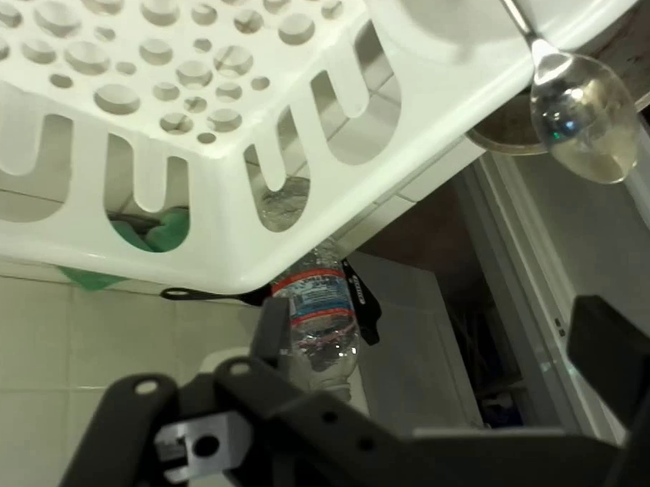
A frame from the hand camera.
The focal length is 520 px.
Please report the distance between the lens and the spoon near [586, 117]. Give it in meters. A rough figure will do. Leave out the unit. 0.22
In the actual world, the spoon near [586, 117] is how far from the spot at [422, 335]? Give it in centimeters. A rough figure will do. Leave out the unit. 241
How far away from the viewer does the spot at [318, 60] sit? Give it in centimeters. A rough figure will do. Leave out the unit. 34
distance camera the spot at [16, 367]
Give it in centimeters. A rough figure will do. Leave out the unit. 49
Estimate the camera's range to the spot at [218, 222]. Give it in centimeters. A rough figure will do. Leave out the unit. 39
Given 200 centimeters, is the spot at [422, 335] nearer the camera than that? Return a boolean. false
